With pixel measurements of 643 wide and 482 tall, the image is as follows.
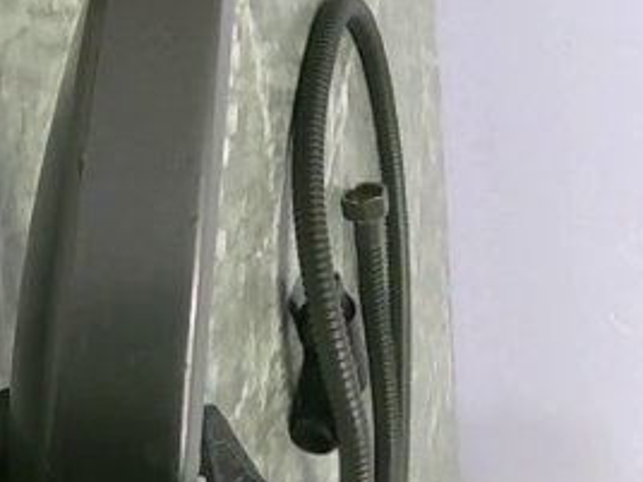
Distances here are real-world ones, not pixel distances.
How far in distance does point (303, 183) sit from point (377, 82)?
18.6cm

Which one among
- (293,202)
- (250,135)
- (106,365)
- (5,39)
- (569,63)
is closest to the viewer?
(106,365)

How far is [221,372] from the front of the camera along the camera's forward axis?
12.87 inches

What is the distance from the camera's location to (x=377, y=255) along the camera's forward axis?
1.735 ft

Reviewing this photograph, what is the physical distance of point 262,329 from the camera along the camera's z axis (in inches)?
14.68

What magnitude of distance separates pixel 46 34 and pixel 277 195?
7.17 inches

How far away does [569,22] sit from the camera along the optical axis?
0.885 meters

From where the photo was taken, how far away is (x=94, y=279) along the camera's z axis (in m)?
0.087

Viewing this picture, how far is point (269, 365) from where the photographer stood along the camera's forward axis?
14.85 inches

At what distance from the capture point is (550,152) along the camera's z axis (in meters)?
0.895

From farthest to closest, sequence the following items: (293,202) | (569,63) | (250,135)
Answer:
(569,63), (293,202), (250,135)

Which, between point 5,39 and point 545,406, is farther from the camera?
point 545,406

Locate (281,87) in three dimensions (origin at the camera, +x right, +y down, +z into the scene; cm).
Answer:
(-1.8, -6.6, 41.6)

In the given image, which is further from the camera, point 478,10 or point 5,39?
point 478,10

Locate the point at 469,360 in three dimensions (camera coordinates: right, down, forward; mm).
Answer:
(137, 116, 929)

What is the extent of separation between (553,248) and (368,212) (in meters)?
0.432

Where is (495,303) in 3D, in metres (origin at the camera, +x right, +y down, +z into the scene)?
(0.159, 0.060, 0.918)

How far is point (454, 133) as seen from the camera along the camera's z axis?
36.00 inches

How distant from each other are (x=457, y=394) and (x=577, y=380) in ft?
0.353

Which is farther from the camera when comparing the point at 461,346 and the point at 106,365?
the point at 461,346

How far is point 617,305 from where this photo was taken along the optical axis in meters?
0.892

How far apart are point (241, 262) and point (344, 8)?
7.44 inches

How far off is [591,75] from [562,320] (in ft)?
0.714
